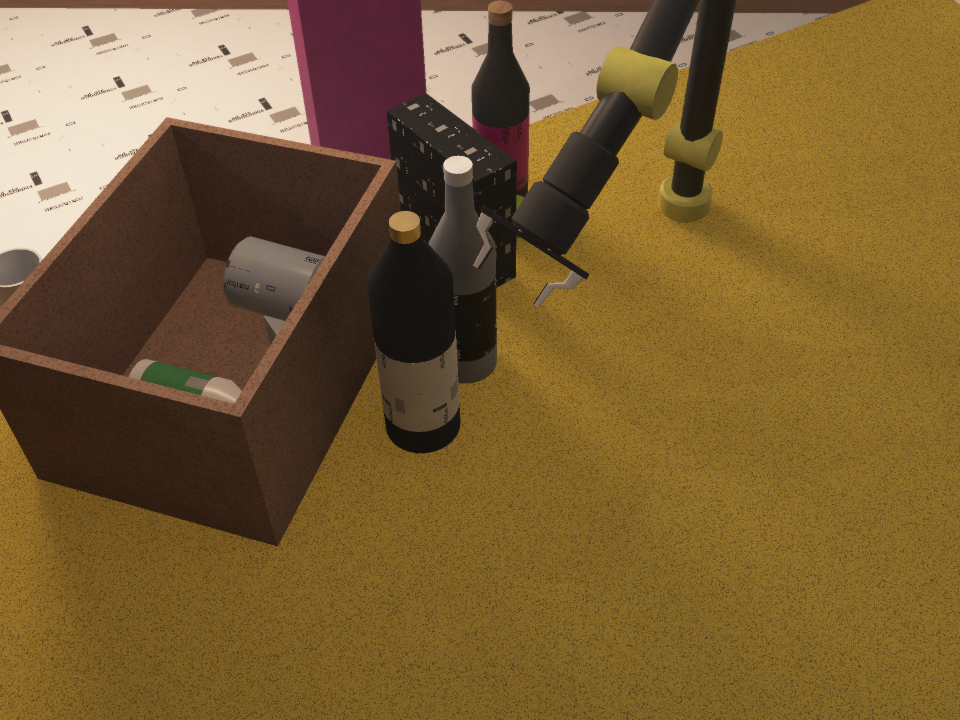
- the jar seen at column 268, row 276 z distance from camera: 4 feet.
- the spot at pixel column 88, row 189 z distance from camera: 10 feet.
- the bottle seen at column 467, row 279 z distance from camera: 4 feet.
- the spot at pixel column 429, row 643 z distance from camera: 4 feet.
